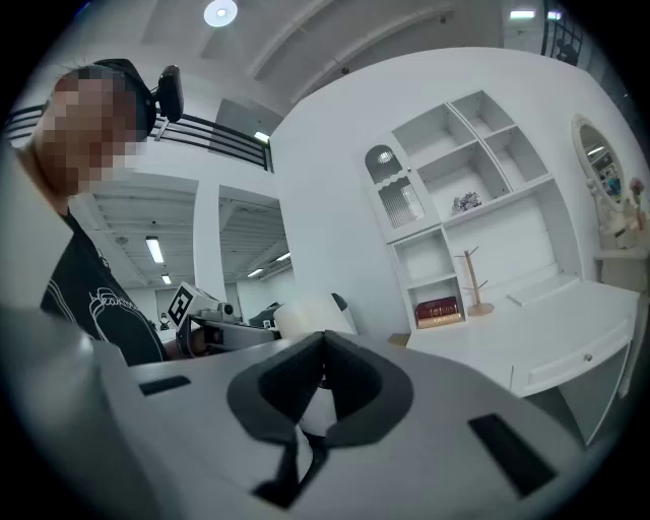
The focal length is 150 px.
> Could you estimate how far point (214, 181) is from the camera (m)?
1.267 m.
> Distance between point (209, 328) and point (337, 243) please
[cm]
I'd say 120.3 cm.
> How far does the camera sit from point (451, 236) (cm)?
The camera is 77.5 cm from point (451, 236).
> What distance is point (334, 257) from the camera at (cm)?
Depth: 134.5 cm.
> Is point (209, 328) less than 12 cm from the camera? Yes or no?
no
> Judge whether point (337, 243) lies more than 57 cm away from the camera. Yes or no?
yes
